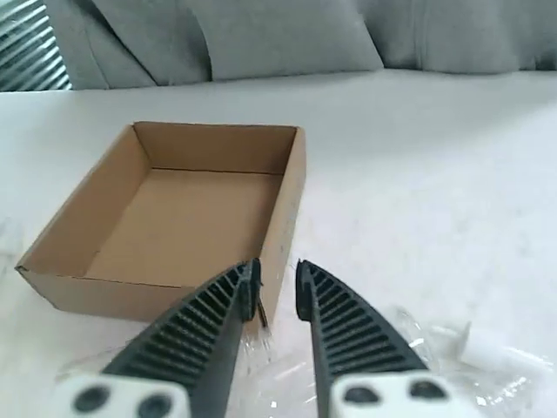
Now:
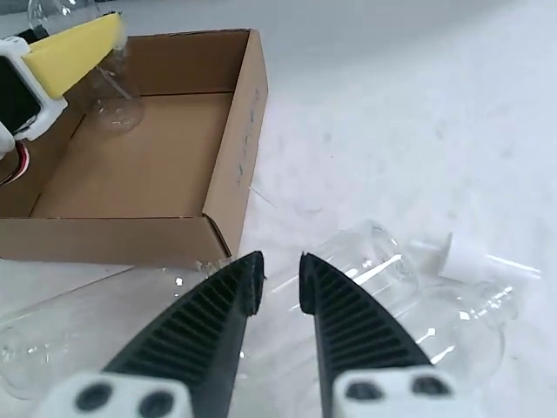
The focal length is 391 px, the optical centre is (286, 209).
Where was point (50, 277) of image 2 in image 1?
[102, 332]
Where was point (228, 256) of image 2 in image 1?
[264, 325]
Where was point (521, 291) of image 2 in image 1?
[536, 382]
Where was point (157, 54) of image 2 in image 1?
[213, 140]
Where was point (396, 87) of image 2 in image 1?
[420, 182]
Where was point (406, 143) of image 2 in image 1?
[429, 233]
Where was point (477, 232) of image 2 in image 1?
[494, 323]
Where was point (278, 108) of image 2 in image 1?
[314, 192]
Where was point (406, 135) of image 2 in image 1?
[429, 226]
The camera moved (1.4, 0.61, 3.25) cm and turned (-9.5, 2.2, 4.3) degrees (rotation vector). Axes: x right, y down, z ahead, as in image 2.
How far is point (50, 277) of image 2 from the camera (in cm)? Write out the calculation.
In image 1: (102, 332)
Lens distortion: small
Corrected for the turn = (102, 332) rotated by (9.5, -2.2, -4.3) degrees = (98, 279)
Parallax in x = 98 - 50 = 48 px
Pixels from centre = 98 - 286 = -188 px
Depth = (focal length * move right - pixels from centre * move ahead) / parallax = (391 * 1.4 - (-188) * 3.25) / 48 = (547.4 - (-611)) / 48 = 1158.4 / 48 = 24.1 cm
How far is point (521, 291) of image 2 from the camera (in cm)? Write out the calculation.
In image 1: (536, 382)
Lens distortion: small
Corrected for the turn = (536, 382) rotated by (9.5, -2.2, -4.3) degrees = (512, 289)
Parallax in x = 512 - 521 = -9 px, too small to triangulate
Depth by eye ≈ 20.6 cm
